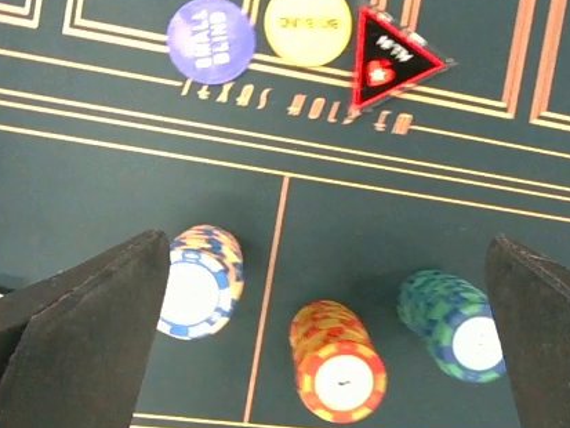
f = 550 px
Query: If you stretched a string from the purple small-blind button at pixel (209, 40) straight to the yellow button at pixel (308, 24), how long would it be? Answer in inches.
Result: Close to 2.2 inches.
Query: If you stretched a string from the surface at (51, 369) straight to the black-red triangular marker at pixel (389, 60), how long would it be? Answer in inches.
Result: Close to 10.2 inches.
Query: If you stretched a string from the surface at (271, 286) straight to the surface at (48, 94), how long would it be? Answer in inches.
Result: Close to 6.4 inches.
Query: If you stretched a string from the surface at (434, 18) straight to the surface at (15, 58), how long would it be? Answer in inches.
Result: Close to 9.2 inches.
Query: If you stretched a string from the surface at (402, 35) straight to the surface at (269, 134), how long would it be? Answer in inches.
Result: Close to 3.8 inches.
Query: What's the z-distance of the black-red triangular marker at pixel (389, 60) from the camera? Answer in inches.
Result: About 11.9 inches.
